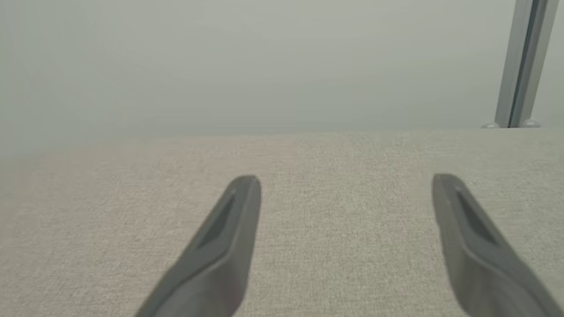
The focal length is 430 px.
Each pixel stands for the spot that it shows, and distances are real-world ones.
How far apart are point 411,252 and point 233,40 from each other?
50.0cm

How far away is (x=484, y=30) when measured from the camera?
2.084 feet

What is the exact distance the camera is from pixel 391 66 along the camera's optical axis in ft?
2.206

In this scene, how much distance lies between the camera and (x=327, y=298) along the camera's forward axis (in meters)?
0.236

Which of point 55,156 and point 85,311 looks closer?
point 85,311

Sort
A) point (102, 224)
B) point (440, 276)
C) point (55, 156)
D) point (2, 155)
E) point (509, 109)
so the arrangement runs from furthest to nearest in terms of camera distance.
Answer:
point (2, 155) > point (509, 109) > point (55, 156) > point (102, 224) > point (440, 276)

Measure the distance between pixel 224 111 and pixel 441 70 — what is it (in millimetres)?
362

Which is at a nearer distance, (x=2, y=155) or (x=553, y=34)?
(x=553, y=34)

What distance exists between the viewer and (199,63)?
693mm

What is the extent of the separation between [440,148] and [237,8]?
1.314 feet

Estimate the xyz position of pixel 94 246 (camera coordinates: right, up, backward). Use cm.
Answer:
(-12.1, -5.8, -30.4)

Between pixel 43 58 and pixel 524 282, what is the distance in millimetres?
775

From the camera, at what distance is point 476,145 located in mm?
384

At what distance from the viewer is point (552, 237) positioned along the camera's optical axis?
0.833 ft

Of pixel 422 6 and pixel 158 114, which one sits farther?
pixel 158 114

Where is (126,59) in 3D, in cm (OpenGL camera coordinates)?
(-23.4, 15.3, -69.9)

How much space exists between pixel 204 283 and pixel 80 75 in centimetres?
72.2

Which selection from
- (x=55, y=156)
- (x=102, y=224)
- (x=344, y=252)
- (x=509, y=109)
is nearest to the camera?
(x=344, y=252)

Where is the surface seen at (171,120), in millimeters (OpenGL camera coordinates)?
(-178, 64, -742)

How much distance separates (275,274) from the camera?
257mm

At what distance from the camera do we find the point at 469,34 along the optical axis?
0.640 meters

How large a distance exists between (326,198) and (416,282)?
0.337ft

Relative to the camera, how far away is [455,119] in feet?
2.313
